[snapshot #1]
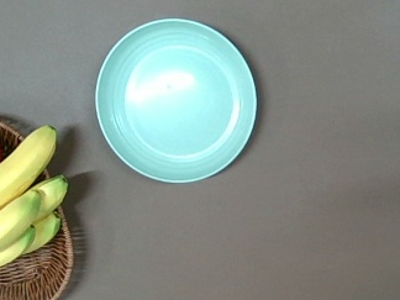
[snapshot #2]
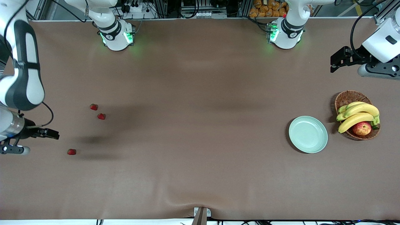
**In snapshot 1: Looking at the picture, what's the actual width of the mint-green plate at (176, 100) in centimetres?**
20.0 centimetres

